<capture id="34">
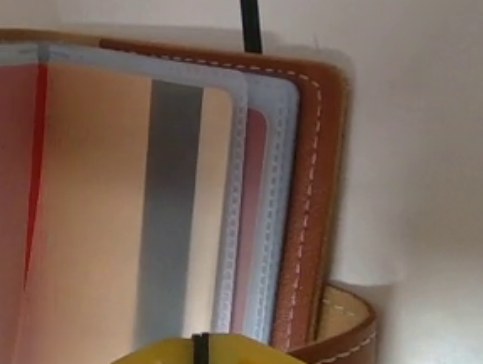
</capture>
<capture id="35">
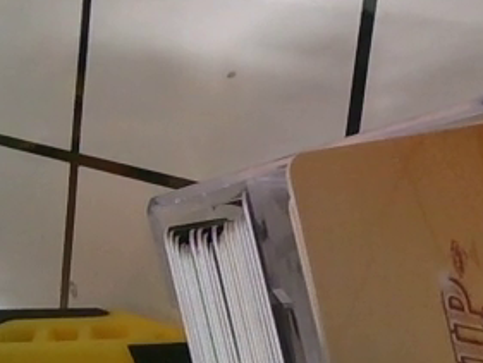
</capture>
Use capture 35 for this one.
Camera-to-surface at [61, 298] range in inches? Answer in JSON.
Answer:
{"value_in": 9.6}
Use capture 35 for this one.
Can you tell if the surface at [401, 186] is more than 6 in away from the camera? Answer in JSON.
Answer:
{"value": false}
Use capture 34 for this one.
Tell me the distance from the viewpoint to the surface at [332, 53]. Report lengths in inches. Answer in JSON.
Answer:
{"value_in": 4.7}
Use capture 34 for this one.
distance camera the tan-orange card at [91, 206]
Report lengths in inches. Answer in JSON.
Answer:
{"value_in": 5.8}
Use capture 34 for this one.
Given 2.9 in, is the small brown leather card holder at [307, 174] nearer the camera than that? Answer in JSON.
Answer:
{"value": false}
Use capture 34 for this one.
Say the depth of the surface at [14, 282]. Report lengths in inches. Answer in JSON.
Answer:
{"value_in": 6.3}
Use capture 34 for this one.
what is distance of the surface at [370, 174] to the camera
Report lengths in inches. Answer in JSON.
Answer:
{"value_in": 4.8}
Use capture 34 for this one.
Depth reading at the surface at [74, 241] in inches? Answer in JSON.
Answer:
{"value_in": 6.0}
